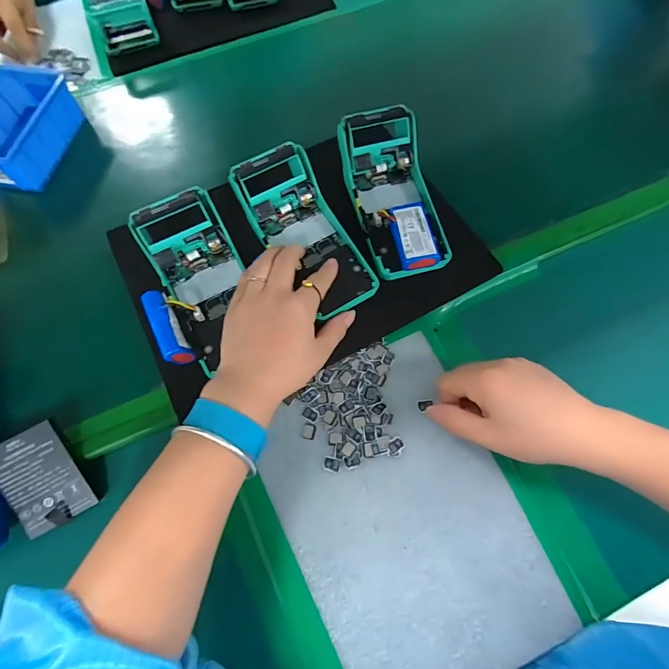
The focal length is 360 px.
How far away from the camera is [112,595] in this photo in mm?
192

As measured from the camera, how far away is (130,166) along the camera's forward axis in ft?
1.77

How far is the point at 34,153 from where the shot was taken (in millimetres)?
413

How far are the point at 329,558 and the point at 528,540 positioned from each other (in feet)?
0.55

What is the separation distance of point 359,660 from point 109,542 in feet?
0.67

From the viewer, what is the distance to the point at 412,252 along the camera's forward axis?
1.108 ft

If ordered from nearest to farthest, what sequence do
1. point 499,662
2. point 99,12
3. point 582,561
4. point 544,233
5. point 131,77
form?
1. point 499,662
2. point 582,561
3. point 544,233
4. point 99,12
5. point 131,77

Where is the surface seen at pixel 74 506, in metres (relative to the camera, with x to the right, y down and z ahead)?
(-0.226, 0.149, 0.315)

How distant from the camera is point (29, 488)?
30.9 cm

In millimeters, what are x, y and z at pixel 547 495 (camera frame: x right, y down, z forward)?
(187, 141, 318)

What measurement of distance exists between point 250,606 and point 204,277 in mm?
294

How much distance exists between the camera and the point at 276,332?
0.29 metres

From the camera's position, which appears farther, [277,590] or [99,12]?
[99,12]

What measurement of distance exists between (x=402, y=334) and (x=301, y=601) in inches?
9.80

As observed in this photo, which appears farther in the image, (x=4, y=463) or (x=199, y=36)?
(x=199, y=36)

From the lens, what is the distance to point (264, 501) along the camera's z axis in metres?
0.32

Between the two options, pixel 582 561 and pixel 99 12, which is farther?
pixel 99 12

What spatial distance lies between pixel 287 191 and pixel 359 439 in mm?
250

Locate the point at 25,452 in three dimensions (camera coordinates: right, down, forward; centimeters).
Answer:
(-26.1, 10.0, 30.7)

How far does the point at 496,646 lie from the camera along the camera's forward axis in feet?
0.91

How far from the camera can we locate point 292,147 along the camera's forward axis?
354mm

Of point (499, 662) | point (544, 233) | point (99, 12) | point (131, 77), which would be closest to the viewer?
point (499, 662)

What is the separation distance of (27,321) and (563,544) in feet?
1.92
